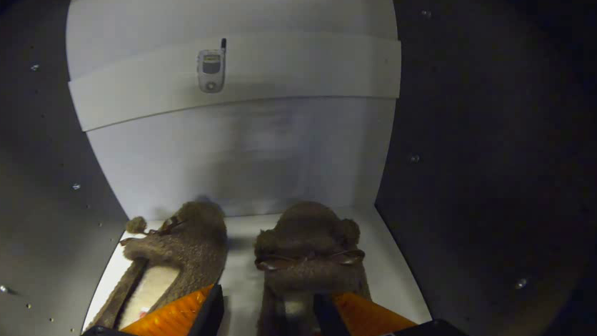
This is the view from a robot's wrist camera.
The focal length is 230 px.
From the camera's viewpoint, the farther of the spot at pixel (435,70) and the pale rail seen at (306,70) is the pale rail seen at (306,70).
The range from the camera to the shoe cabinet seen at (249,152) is 23.0cm.
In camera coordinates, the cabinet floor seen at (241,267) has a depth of 21.0cm.
